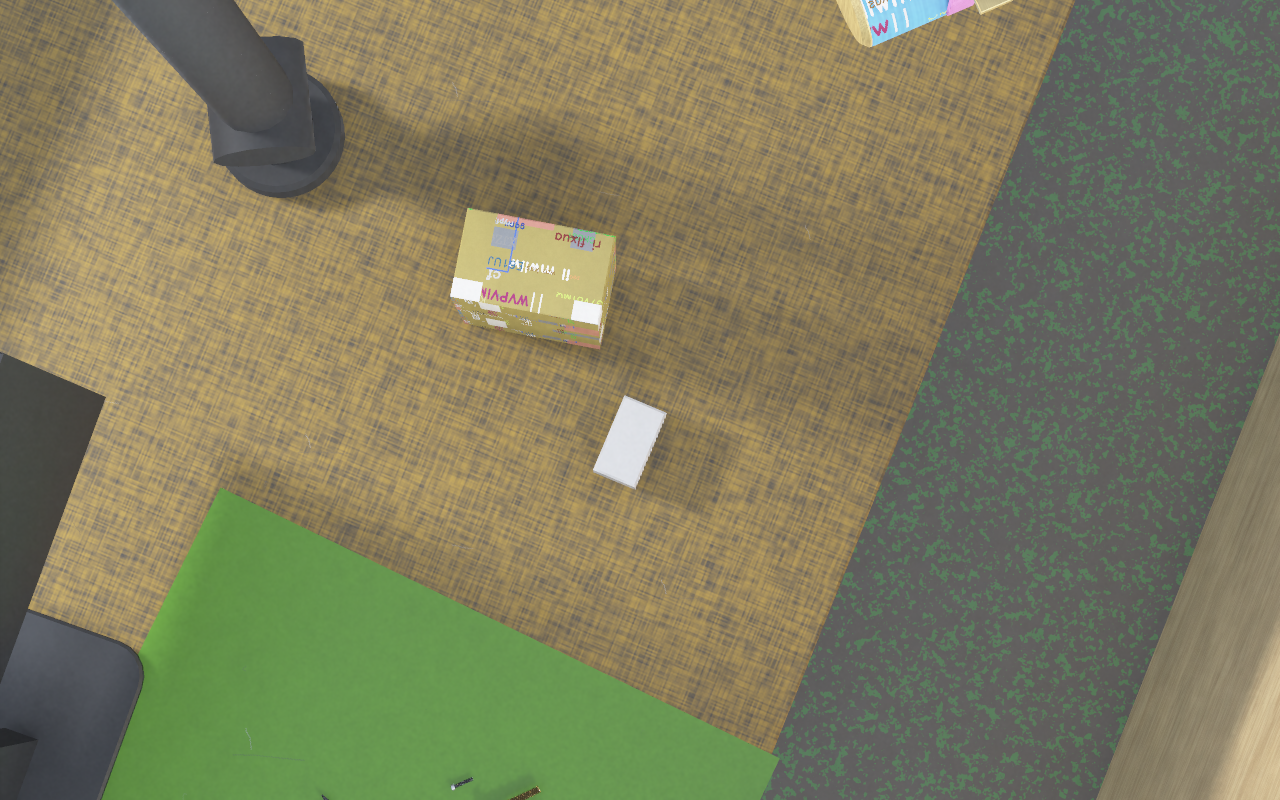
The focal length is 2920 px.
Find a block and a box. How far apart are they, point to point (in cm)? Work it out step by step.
Block: at (629, 442), depth ≈ 202.9 cm
Box: at (534, 278), depth ≈ 189.6 cm
Offset across the image ≈ 12.4 cm
Depth offset = 202.9 − 189.6 = 13.3 cm
Distance = √(offset across the image² + depth offset²) = √(12.4² + 13.3²) = 18.2 cm
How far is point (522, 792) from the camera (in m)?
2.05
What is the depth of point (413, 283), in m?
2.07
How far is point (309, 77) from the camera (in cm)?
205.0
